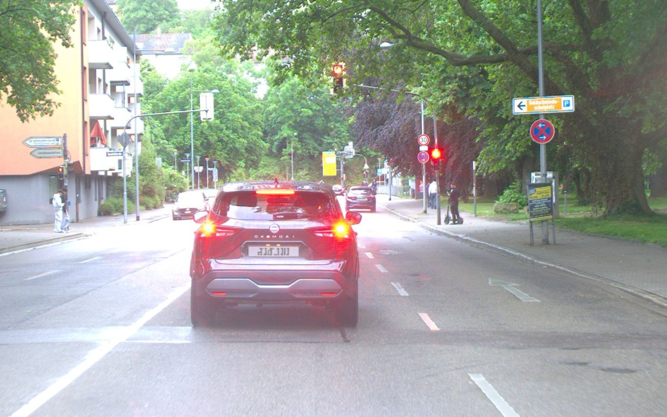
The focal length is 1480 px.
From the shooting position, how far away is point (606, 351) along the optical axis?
47.4 feet

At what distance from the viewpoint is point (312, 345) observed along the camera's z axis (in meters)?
14.6

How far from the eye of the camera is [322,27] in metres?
48.4

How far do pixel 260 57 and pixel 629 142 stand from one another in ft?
39.3

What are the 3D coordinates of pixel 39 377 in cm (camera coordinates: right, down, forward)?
(-235, 134, 1183)

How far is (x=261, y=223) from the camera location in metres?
15.2

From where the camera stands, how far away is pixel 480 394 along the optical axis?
1122 centimetres

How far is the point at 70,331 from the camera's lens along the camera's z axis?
15.9 metres

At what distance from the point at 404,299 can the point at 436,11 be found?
3533 cm

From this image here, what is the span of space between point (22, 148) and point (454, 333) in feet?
189

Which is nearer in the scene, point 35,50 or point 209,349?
point 209,349

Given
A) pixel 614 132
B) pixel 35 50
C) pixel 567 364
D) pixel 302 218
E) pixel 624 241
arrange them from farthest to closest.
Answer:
pixel 614 132 → pixel 35 50 → pixel 624 241 → pixel 302 218 → pixel 567 364

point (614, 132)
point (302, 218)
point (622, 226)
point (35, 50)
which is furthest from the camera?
point (614, 132)

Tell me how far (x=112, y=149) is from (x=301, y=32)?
30443 mm

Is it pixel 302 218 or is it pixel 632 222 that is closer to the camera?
pixel 302 218

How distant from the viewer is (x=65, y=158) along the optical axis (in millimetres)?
71080

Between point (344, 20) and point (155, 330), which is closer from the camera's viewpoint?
point (155, 330)

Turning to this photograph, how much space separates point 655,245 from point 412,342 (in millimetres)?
19570

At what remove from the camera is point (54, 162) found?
7103cm

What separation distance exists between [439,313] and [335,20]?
31254mm

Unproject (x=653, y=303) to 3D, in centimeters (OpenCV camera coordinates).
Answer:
(437, 128, 2025)

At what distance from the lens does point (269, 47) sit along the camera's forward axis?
47.3 metres

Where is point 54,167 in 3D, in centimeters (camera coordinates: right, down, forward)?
(-1339, -196, 7106)
